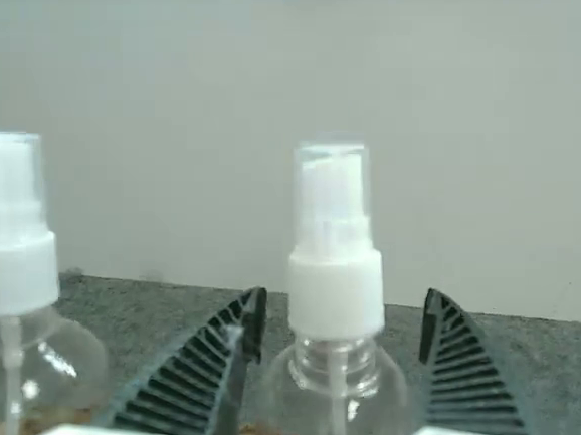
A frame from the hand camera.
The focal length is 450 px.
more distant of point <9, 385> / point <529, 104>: point <529, 104>
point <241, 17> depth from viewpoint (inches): 10.7
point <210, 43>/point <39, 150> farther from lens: point <39, 150>
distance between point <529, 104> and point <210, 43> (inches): 7.6
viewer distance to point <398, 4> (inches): 9.9
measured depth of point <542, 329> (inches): 11.1
